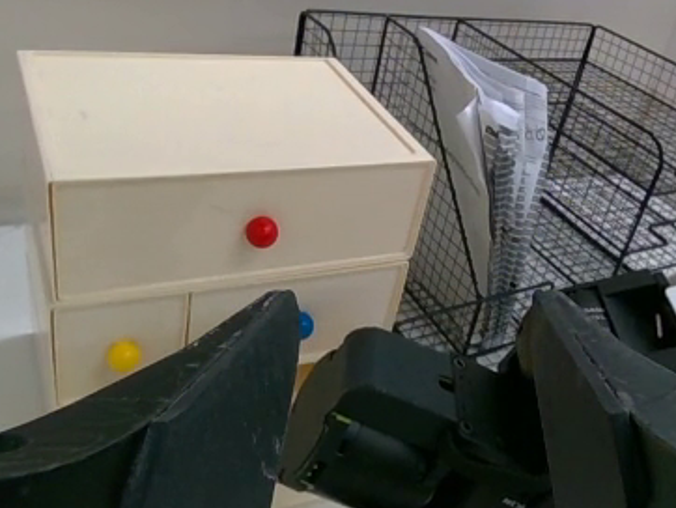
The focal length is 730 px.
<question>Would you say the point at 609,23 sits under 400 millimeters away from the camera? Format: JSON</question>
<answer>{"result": false}</answer>
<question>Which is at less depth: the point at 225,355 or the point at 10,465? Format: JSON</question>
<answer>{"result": "point at 10,465"}</answer>
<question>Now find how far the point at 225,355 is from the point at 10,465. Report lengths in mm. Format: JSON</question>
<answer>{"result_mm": 42}</answer>
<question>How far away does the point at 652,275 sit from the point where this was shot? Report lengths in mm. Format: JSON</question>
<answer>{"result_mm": 290}</answer>
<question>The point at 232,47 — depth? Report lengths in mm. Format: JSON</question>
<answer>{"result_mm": 754}</answer>
